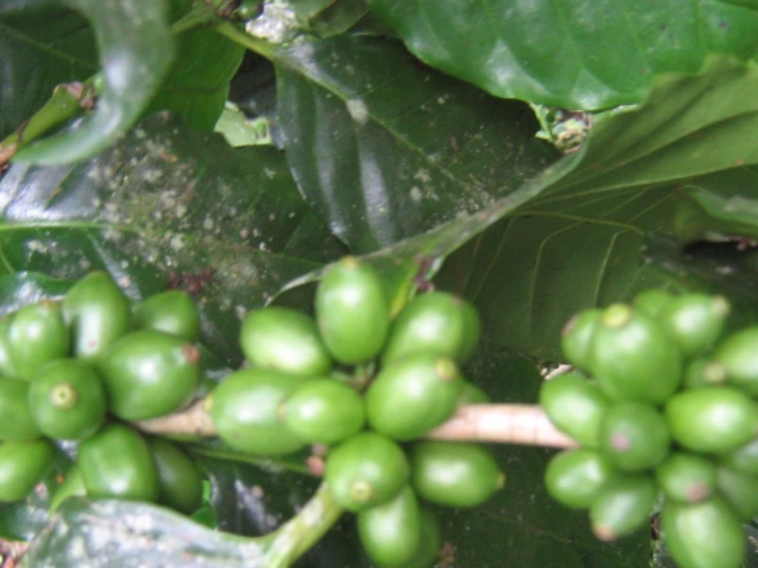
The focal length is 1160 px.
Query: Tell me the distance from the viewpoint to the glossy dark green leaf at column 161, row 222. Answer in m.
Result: The glossy dark green leaf at column 161, row 222 sits about 0.223 m away.
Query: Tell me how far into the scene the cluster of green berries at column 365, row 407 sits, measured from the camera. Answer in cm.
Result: I'd say 15.9 cm.
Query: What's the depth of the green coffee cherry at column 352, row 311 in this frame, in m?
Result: Roughly 0.157 m.
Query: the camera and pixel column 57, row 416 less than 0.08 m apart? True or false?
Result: false
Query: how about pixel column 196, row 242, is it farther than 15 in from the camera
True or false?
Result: false
